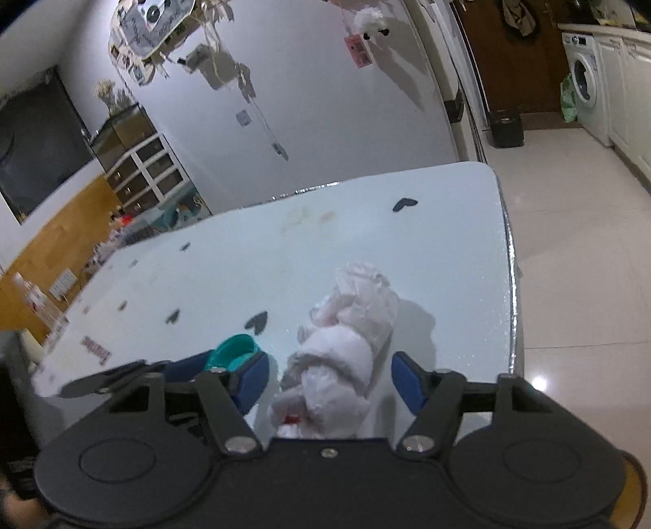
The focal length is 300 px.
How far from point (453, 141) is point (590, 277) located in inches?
30.10

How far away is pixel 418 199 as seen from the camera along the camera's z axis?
0.996ft

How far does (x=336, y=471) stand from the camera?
0.05 metres

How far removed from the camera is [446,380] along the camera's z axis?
0.09 meters

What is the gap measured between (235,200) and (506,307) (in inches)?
51.00

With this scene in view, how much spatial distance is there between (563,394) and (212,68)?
156.3cm

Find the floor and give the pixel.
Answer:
[540,382]

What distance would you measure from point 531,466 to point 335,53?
3.090 ft

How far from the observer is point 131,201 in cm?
117.0

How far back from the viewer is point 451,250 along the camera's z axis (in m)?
0.23

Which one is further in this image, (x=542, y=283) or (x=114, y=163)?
(x=114, y=163)

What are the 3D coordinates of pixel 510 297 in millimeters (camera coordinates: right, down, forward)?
(115, 10, 174)

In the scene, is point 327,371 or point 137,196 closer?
point 327,371

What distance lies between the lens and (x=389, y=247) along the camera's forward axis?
0.27m

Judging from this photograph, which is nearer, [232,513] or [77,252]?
[232,513]

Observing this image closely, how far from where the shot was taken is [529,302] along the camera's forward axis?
0.95 m

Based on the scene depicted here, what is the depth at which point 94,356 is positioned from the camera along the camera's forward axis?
1.279ft

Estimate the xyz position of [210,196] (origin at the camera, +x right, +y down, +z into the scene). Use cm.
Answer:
(-58.1, -40.8, 131.4)
